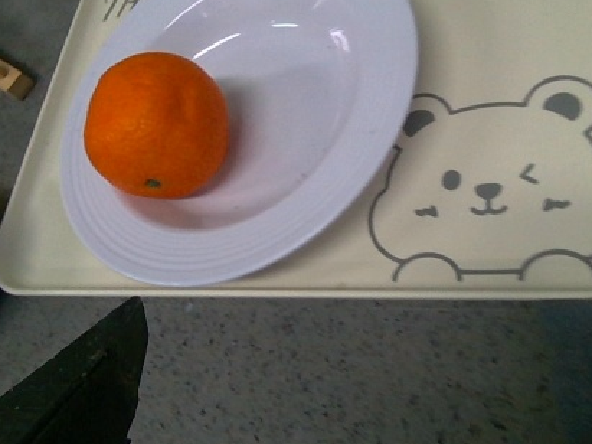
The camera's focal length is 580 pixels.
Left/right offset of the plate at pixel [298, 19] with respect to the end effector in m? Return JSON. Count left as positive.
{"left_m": 0.024}
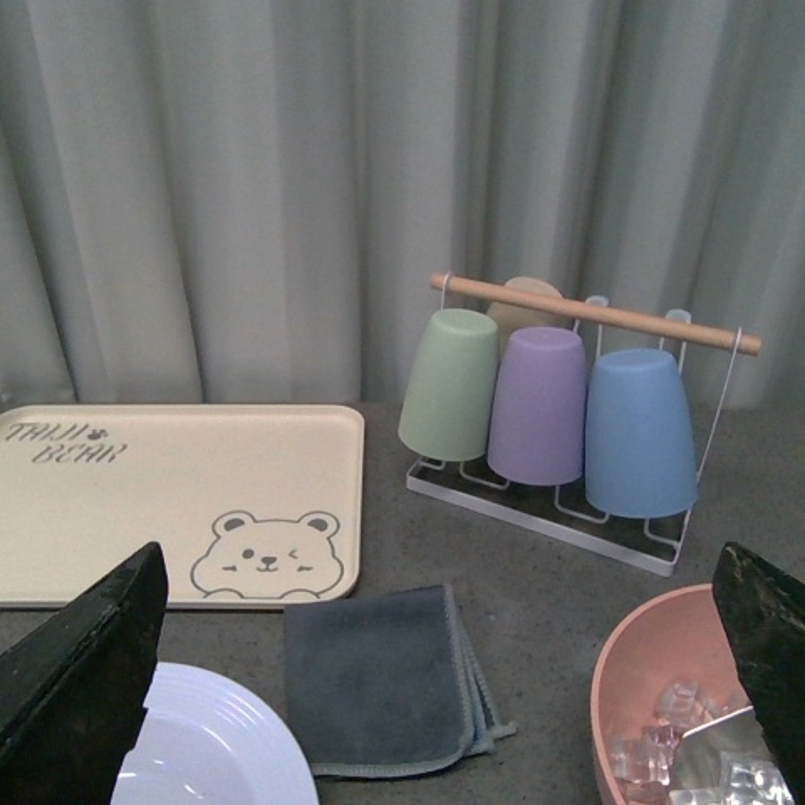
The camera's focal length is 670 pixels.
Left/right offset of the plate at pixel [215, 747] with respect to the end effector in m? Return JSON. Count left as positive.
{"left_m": 0.095}
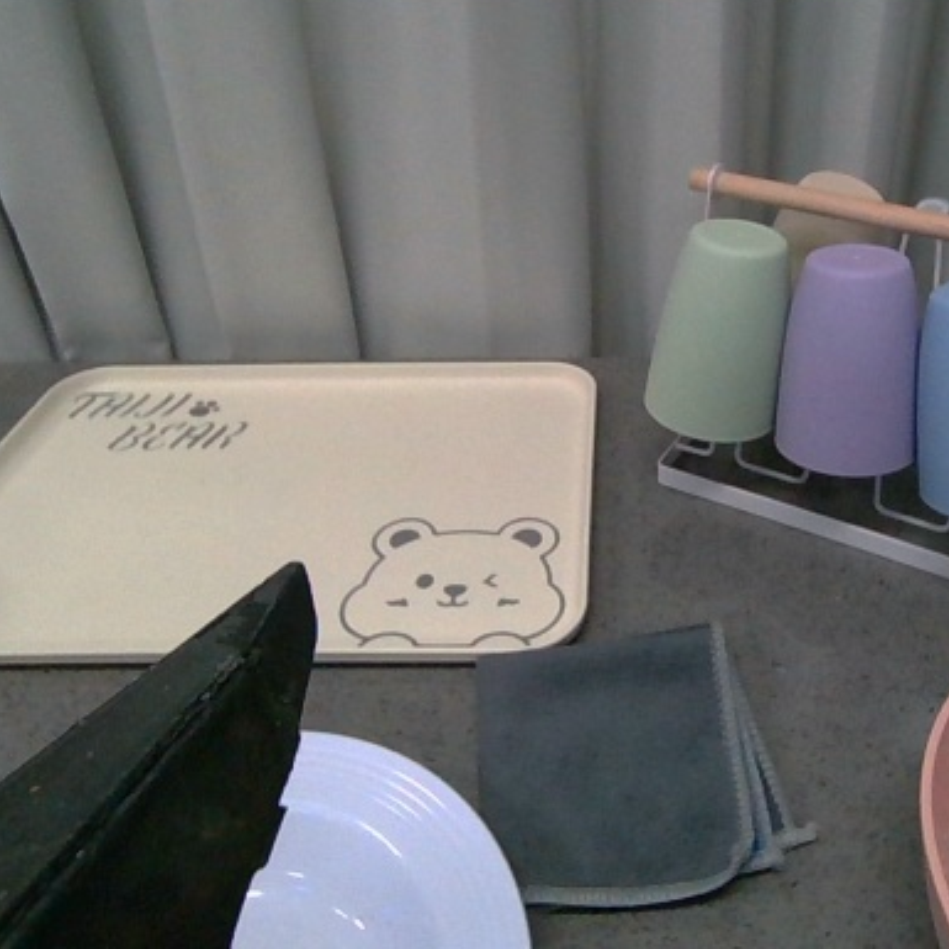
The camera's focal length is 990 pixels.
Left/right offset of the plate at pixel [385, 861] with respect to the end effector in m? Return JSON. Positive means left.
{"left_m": 0.097}
